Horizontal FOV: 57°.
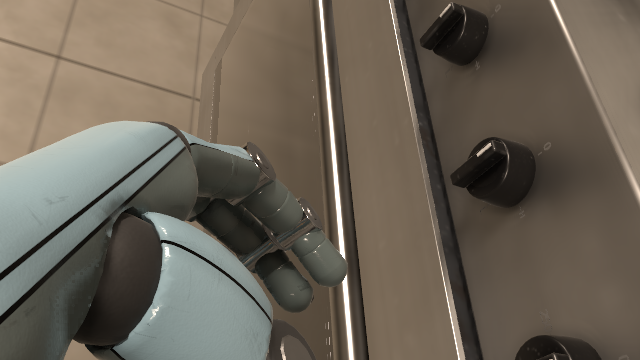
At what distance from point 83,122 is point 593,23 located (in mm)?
1047

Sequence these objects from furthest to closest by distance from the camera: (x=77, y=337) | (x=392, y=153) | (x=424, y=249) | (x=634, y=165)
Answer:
(x=392, y=153) > (x=424, y=249) > (x=634, y=165) > (x=77, y=337)

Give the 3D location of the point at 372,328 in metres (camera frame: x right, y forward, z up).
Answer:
(0.039, 0.437, -0.111)

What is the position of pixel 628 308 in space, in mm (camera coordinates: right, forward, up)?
(146, 276, -61)

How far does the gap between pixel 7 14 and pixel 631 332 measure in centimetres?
133.8

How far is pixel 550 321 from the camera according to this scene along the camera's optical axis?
0.313 m

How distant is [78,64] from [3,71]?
5.95 inches

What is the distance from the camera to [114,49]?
1.339m

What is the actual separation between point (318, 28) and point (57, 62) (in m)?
0.918

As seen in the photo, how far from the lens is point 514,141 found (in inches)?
14.08

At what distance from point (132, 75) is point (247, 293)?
1301 mm

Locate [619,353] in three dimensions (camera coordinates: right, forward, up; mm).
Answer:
(141, 274, -82)

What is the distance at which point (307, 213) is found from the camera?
227 millimetres

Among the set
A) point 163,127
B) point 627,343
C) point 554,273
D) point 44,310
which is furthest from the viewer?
point 554,273

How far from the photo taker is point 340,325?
0.363 meters

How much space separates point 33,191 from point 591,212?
11.28 inches

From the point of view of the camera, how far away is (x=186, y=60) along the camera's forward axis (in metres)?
1.433

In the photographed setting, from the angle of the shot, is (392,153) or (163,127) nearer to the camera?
(163,127)

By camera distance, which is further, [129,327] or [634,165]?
[634,165]

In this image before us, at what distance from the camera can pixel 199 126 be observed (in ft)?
3.717

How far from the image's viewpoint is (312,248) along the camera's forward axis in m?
0.228

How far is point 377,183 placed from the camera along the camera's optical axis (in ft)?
1.580

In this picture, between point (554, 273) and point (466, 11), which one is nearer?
point (554, 273)
